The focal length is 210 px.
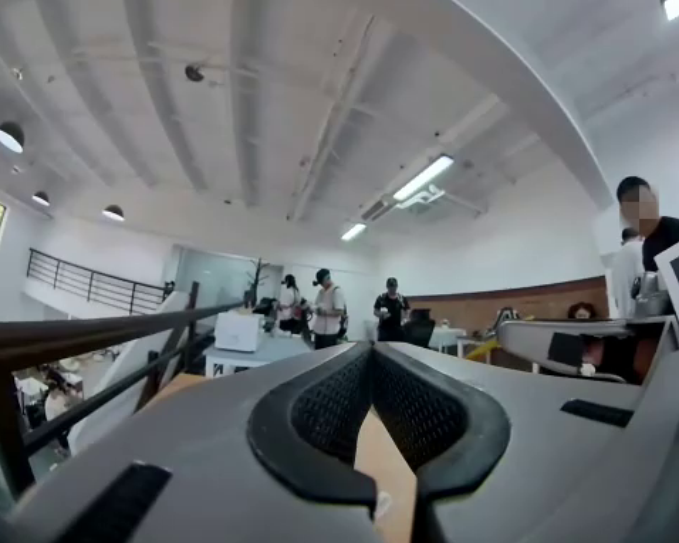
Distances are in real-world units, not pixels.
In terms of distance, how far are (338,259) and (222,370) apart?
431.1cm

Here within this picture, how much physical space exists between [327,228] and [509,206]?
4.670 m

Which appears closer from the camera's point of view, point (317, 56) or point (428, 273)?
point (317, 56)

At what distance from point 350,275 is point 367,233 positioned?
1.353 metres

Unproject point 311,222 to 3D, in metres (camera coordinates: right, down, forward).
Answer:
(-0.809, -1.391, 6.034)

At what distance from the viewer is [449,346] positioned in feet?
10.921

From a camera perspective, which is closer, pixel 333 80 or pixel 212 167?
pixel 333 80

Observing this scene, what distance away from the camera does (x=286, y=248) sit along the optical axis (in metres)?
5.913

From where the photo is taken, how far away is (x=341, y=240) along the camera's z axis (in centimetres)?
628.0

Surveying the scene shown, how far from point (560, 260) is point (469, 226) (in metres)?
1.718

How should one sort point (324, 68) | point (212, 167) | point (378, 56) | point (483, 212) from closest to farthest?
point (378, 56), point (324, 68), point (483, 212), point (212, 167)

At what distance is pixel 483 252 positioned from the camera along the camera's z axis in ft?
10.380

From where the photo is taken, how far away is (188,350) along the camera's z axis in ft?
4.437

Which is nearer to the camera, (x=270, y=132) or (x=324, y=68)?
(x=324, y=68)

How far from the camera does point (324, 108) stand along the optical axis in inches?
90.97

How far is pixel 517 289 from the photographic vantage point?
8.460 feet

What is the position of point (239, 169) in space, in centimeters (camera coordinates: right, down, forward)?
(-199.1, -190.4, 372.1)

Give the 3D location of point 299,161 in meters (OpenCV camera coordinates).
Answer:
(-0.764, -1.949, 3.518)

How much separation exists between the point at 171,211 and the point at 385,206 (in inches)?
220.05

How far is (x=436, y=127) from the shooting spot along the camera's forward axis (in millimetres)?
2235

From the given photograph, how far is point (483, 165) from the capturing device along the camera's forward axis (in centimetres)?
251.0

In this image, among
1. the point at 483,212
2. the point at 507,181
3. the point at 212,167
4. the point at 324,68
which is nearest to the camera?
the point at 324,68

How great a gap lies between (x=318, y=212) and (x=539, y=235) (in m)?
4.685
